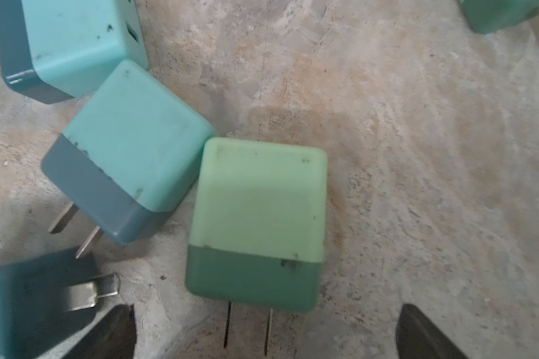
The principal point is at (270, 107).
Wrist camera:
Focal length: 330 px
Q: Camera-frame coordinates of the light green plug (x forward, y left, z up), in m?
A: (0.100, 0.000, -0.024)
